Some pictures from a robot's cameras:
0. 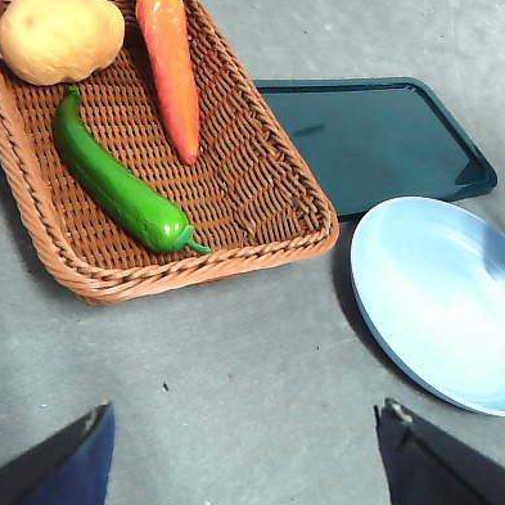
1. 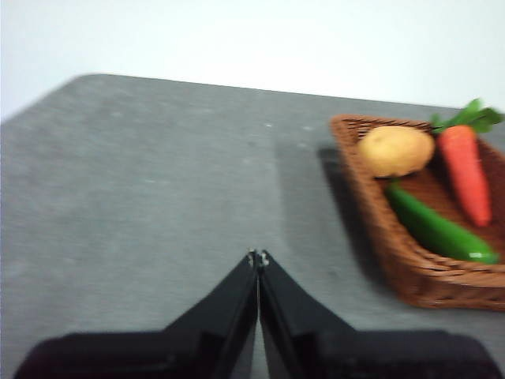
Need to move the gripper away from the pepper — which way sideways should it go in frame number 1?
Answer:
left
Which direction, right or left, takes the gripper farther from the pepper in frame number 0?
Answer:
right
